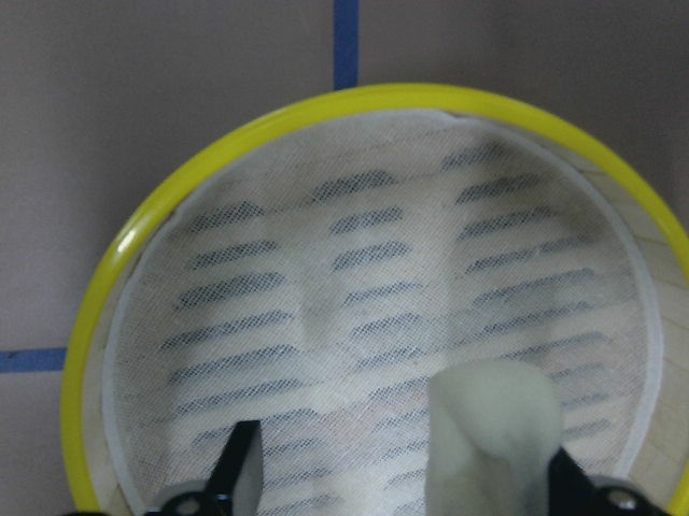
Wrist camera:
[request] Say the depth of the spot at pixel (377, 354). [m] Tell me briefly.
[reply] Seen from the camera, the spot at pixel (377, 354) lies at a depth of 0.199 m.
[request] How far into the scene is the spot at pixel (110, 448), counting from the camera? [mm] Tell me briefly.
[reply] From the lens, the spot at pixel (110, 448) is about 182 mm away.
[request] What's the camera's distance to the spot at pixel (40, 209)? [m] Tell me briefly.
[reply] In camera coordinates, the spot at pixel (40, 209) has a depth of 0.198 m.
